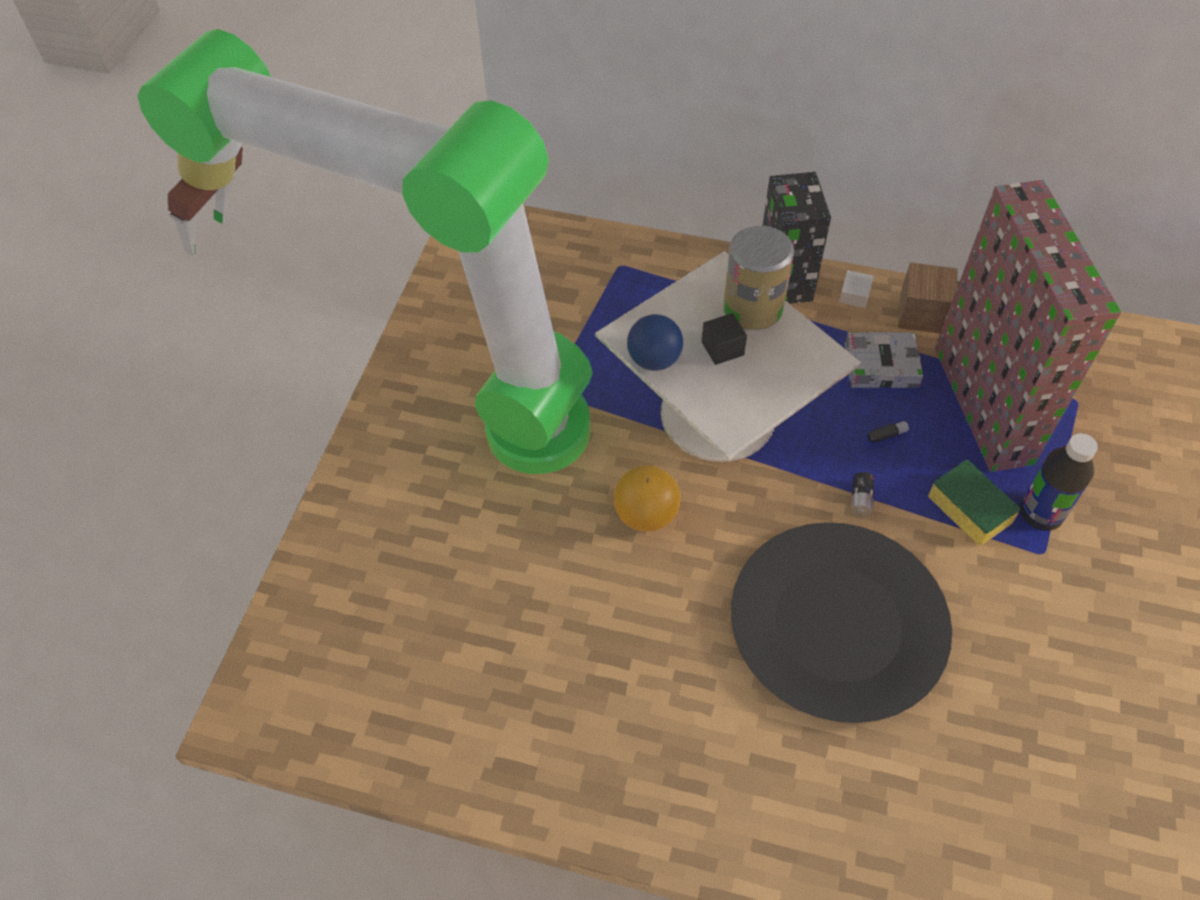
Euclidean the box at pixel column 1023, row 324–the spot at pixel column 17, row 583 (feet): 6
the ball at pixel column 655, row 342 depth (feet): 4
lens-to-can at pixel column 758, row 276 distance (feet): 4
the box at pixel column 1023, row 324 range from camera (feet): 4
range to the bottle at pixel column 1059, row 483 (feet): 4
